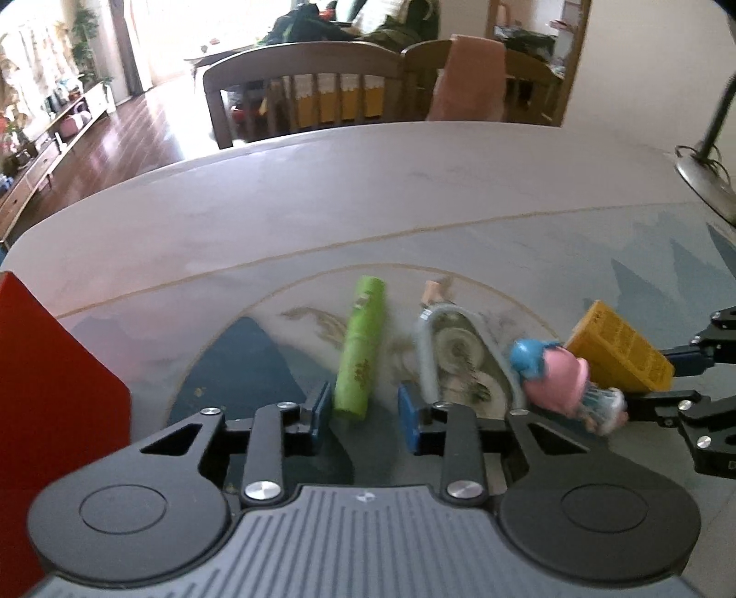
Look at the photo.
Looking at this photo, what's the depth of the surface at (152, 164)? Close to 1.870 meters.
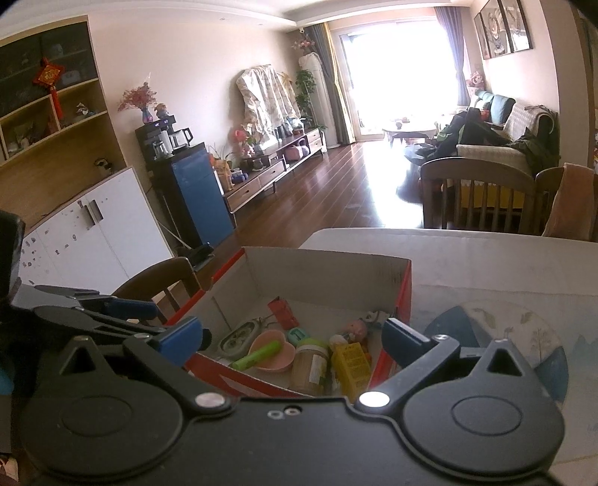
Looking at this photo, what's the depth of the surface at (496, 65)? Close to 2.226 meters.
